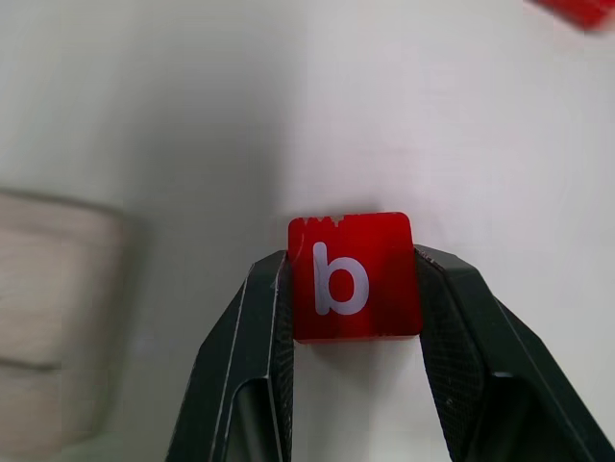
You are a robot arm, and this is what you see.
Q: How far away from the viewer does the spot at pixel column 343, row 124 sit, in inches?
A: ~5 inches.
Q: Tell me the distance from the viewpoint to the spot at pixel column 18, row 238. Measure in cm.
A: ~11 centimeters.
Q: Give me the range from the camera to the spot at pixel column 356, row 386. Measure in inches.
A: ~4 inches.
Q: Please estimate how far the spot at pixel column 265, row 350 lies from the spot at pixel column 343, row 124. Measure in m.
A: ~0.09 meters.
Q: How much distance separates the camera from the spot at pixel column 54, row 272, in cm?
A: ~11 centimeters.
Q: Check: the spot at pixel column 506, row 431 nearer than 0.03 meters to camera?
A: No.
